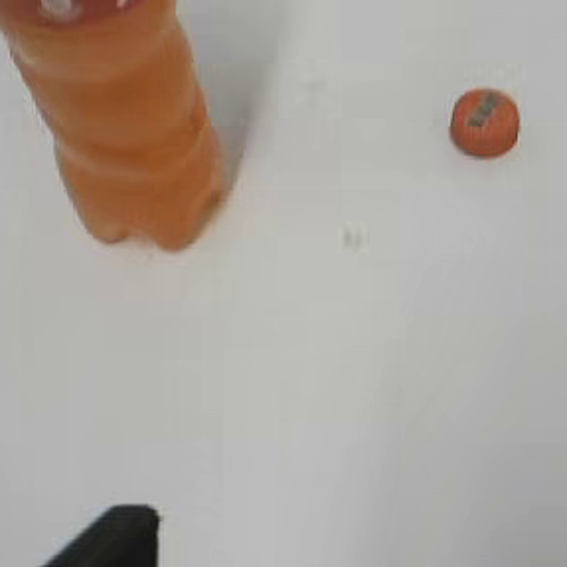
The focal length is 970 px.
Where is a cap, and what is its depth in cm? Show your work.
Location: (483, 123)
Edge pixels: (451, 116), (519, 130)
Size in the image = sqrt((519 - 451)^2 + (130 - 116)^2) = 69 px
Physical size: about 2.9 cm
Distance from the camera = focal length * physical size / size in the image = 970 * 2.9 / 69 = 40.8 cm
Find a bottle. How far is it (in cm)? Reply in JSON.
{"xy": [123, 115], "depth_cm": 31.4}
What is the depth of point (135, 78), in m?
0.30
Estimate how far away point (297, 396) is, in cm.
36.5
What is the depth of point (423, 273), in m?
0.39
